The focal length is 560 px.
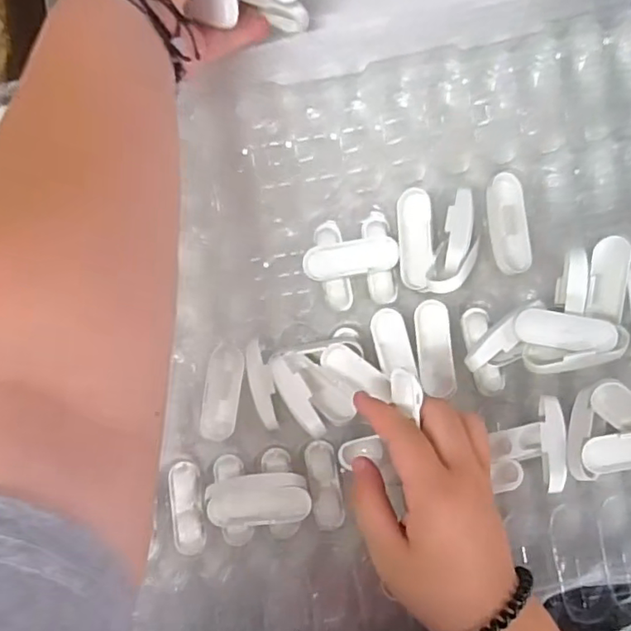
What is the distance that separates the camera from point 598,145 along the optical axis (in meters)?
0.402

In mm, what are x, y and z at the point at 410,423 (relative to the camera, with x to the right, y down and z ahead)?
(55, 63, 309)

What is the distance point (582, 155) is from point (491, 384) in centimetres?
17.3

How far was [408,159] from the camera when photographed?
43.0cm

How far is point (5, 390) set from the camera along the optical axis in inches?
7.96

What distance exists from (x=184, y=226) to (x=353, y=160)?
12.9 centimetres

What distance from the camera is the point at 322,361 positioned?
392 mm

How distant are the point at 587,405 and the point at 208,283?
282 millimetres

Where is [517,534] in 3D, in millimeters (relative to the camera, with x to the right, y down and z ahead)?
(141, 153, 356)

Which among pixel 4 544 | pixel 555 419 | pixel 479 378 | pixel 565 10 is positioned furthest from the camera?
pixel 565 10

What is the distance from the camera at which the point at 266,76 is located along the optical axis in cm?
44.7

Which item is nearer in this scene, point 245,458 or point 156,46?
point 156,46

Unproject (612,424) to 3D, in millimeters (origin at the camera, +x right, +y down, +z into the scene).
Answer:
(194, 71, 336)

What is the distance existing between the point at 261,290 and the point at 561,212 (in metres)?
0.223

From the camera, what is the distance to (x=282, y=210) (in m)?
0.441

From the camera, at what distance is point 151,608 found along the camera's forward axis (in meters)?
0.361

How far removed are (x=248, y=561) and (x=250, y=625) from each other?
0.042 m

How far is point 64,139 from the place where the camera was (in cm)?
27.7

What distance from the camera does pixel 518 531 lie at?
35.6cm

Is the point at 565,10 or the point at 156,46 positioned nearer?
the point at 156,46

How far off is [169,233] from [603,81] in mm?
314

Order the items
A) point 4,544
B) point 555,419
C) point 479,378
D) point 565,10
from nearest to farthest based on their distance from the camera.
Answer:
point 4,544, point 555,419, point 479,378, point 565,10

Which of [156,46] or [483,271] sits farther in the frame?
[483,271]
